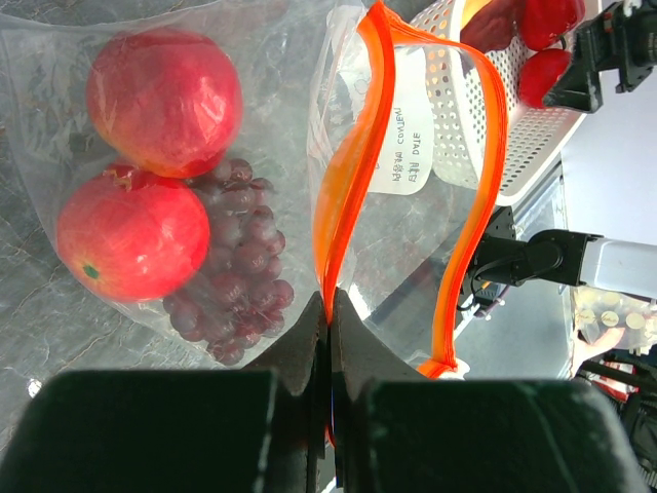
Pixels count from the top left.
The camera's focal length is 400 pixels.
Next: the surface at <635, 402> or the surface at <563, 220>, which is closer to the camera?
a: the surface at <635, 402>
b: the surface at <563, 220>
b: the surface at <563, 220>
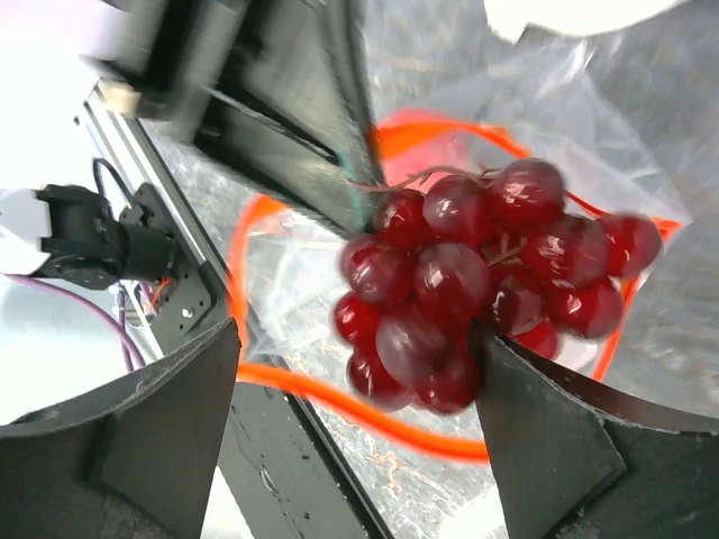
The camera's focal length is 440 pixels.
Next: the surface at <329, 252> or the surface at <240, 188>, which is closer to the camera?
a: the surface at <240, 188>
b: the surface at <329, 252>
b: the surface at <329, 252>
